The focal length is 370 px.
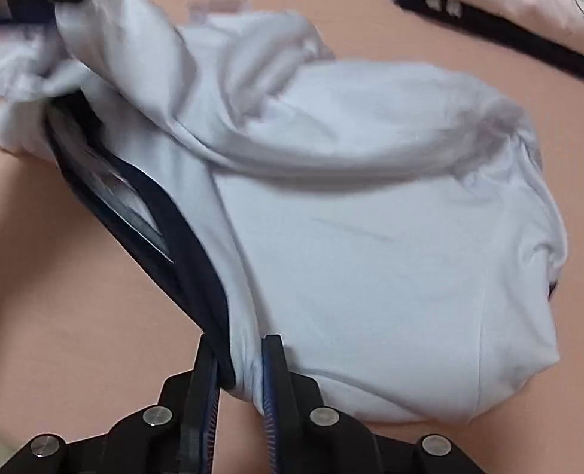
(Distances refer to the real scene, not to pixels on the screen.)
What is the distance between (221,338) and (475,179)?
138mm

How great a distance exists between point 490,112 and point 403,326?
10.6 cm

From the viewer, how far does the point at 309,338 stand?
0.137 meters

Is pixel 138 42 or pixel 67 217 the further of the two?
pixel 67 217

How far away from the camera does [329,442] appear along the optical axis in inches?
2.78

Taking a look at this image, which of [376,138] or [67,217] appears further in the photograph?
[67,217]

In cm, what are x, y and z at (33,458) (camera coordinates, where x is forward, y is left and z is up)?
(5.1, 5.2, -4.7)

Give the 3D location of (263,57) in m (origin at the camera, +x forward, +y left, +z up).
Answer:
(0.179, 0.012, 0.096)

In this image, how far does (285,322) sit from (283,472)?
0.076m

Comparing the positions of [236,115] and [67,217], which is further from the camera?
[67,217]

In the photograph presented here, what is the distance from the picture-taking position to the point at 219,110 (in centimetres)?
15.4

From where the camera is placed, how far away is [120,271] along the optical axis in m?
0.181

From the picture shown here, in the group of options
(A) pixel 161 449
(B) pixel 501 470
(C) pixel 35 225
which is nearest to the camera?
(A) pixel 161 449

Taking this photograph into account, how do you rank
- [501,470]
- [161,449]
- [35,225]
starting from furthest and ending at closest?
[35,225] > [501,470] > [161,449]

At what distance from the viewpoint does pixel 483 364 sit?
121 millimetres

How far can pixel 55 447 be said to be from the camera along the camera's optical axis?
0.056m

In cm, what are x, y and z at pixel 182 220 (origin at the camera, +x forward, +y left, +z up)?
(14.1, 4.3, 0.7)

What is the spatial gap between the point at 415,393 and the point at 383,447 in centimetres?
6.3

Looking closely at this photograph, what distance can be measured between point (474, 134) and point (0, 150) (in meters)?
0.335

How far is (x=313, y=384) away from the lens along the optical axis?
0.306 ft

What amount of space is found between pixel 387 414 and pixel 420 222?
0.081m

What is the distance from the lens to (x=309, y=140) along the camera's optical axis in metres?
0.151

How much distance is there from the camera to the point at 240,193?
0.161 m
